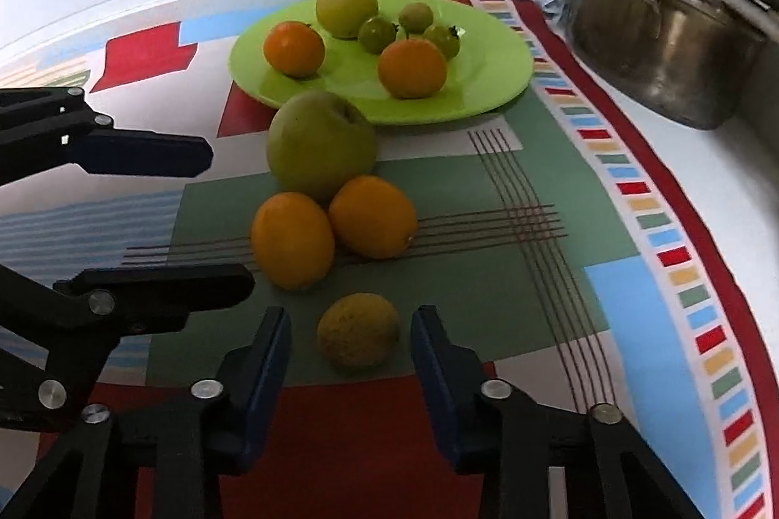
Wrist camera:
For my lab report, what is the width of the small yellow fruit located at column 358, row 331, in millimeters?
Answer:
28 millimeters wide.
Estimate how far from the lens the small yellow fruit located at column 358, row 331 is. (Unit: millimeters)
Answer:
119 millimeters.
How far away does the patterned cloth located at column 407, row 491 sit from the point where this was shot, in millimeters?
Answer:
Estimated at 100 millimeters.
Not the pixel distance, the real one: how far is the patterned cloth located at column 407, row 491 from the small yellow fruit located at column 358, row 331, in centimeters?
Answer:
Close to 5.8 centimeters.
